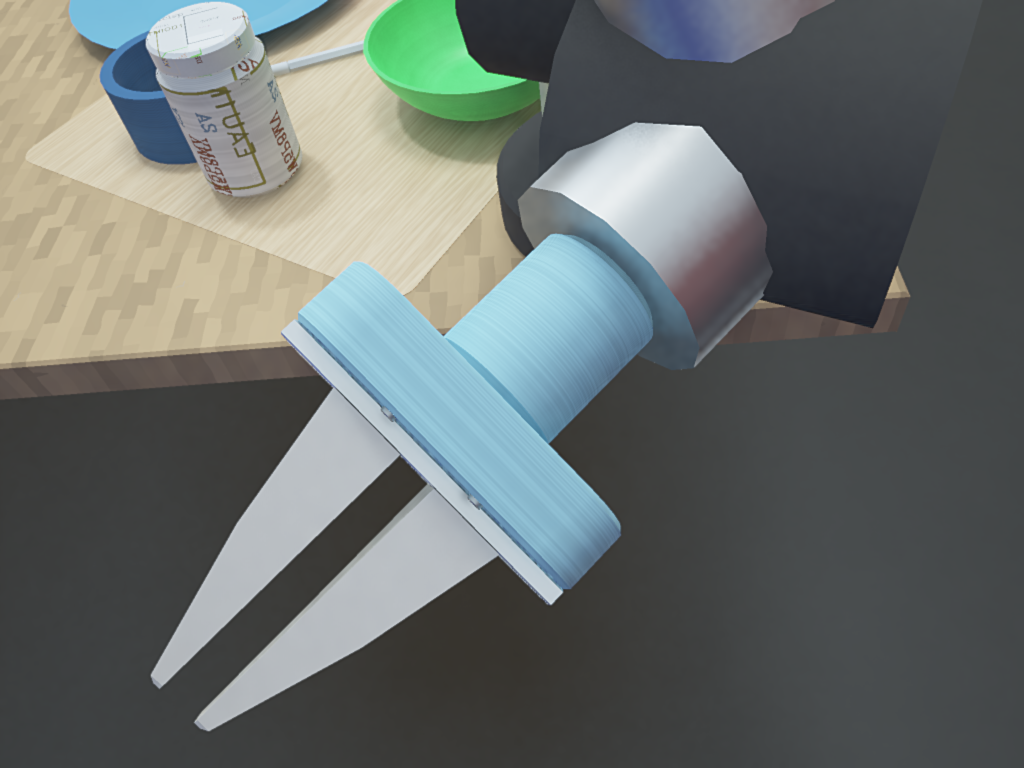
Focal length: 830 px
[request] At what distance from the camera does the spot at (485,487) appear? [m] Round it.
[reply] 0.22
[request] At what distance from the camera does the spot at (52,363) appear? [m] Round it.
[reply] 0.44
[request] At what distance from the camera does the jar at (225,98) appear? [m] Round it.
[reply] 0.45
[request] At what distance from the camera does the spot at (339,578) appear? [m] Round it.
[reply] 0.24
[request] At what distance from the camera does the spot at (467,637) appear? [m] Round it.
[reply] 1.03
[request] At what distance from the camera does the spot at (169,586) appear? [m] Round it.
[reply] 1.11
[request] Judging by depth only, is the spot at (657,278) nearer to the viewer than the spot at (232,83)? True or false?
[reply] True
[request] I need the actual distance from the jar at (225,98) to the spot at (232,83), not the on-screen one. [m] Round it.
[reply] 0.01
